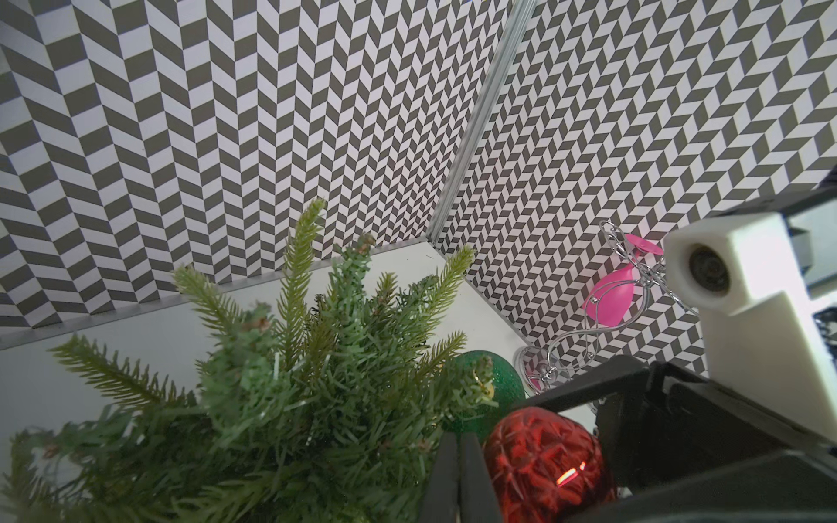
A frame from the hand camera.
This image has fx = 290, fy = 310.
Measured along the approach axis, the fingertips are short of the green ornament located at (504, 387) by 5.9 centimeters.
As far as I can tell, the red ornament located at (550, 476) is 10.1 centimeters from the camera.
The red ornament located at (550, 476) is positioned to the gripper's right.
To line the gripper up with the green ornament located at (504, 387), it needs to move 3.7 centimeters to the right.
Seen from the wrist camera, the red ornament located at (550, 476) sits off the gripper axis vertically, at 1.5 centimeters down.
